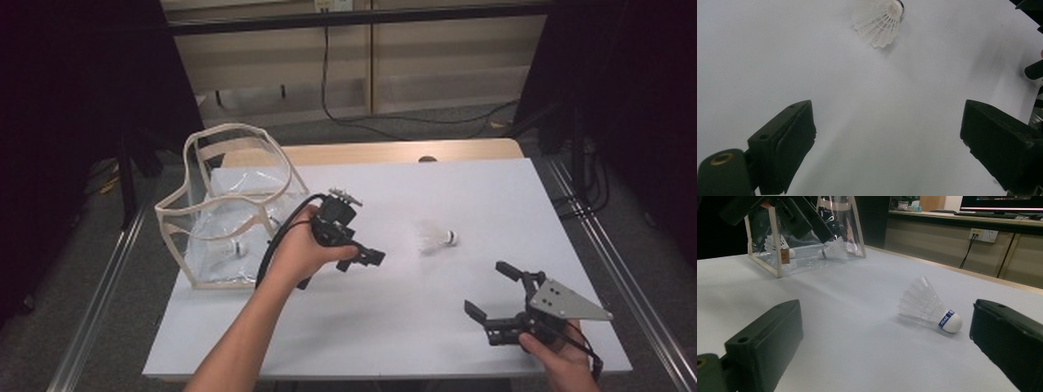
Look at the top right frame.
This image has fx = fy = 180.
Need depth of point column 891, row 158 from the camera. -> I'd estimate 19.3 cm.
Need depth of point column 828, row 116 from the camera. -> I'd estimate 19.1 cm.
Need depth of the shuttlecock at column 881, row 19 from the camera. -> I'd estimate 25.5 cm.
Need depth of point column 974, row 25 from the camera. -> I'd estimate 30.4 cm.
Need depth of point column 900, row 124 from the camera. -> I'd estimate 21.0 cm.
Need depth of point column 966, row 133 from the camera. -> I'd estimate 9.0 cm.
